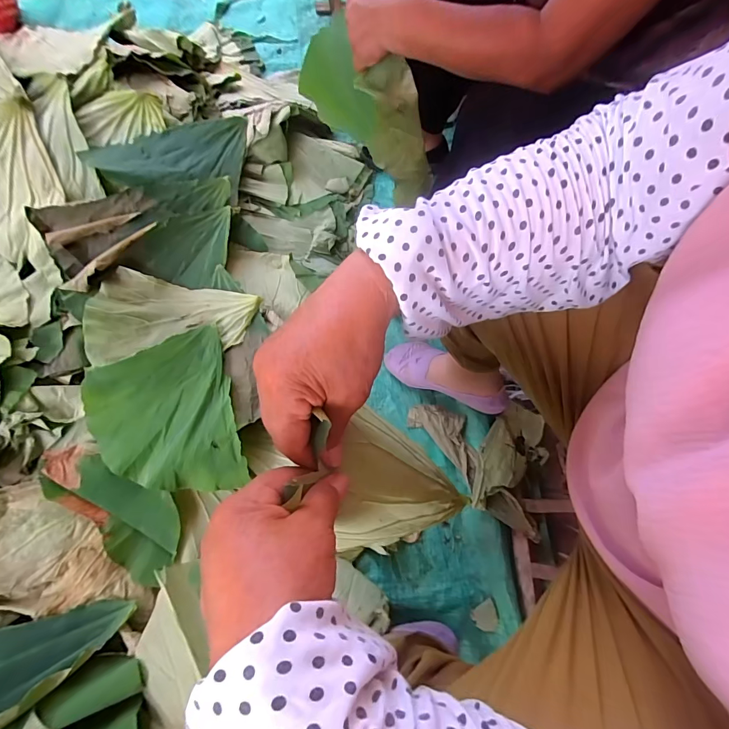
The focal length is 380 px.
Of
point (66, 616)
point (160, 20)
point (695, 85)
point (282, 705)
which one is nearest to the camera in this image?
point (282, 705)

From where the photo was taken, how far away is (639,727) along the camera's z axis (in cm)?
24.3

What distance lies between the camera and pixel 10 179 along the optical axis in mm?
747

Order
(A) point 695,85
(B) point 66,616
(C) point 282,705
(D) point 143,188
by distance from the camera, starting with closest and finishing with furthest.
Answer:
(C) point 282,705 < (A) point 695,85 < (B) point 66,616 < (D) point 143,188

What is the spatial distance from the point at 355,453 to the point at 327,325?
0.391 feet

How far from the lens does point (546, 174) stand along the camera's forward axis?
251mm

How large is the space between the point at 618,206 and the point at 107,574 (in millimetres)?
805

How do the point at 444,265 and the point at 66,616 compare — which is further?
the point at 66,616

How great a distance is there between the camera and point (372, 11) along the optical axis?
0.474 metres

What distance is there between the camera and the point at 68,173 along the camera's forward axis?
748 mm

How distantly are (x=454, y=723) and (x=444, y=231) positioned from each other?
263 mm

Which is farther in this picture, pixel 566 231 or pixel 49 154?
pixel 49 154

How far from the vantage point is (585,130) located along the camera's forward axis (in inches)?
10.26

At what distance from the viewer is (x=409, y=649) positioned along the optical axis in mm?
489

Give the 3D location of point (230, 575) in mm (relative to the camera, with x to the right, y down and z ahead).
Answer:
(-65, 102, 184)

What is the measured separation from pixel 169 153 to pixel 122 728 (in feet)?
3.267

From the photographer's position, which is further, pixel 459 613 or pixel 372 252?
pixel 459 613

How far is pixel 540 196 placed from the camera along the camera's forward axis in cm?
25.0

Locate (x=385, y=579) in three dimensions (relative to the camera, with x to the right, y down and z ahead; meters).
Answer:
(0.036, 0.366, 0.650)

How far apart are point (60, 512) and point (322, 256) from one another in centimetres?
70.0

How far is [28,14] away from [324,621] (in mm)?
2531

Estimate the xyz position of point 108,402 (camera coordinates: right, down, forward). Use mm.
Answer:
(-434, 65, 647)

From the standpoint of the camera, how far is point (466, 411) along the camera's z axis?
0.765 metres
